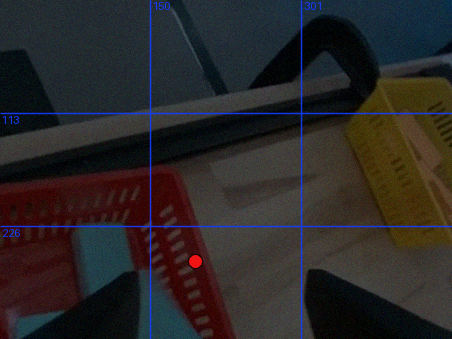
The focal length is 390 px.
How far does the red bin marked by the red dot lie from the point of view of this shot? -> 20.8 centimeters
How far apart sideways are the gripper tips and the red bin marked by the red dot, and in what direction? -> left by 0.6 centimeters
